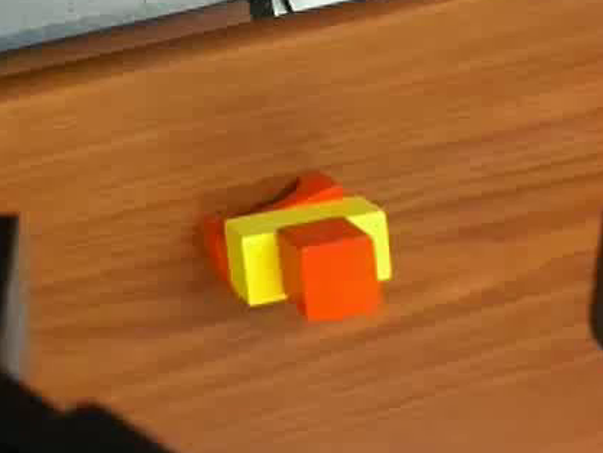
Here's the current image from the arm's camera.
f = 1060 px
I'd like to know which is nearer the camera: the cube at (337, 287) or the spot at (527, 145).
the cube at (337, 287)
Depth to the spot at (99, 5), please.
114.9 cm
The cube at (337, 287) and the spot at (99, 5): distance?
82.8 cm
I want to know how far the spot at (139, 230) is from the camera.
47.3 cm
